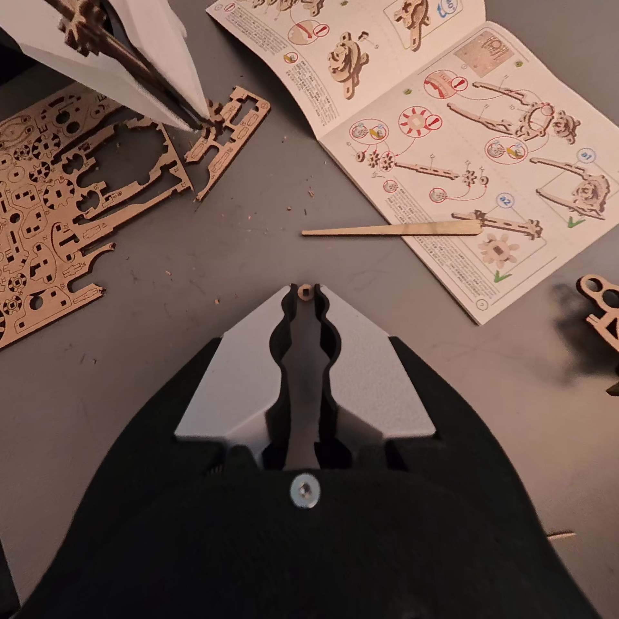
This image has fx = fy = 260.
How far away does the small washer at pixel column 305, row 292 sit from the point where this was shot?
about 16 cm

Camera distance of the point at column 280, row 173?
about 17 cm

Estimate how far from the lens the point at column 495, row 270 is.
about 15 cm

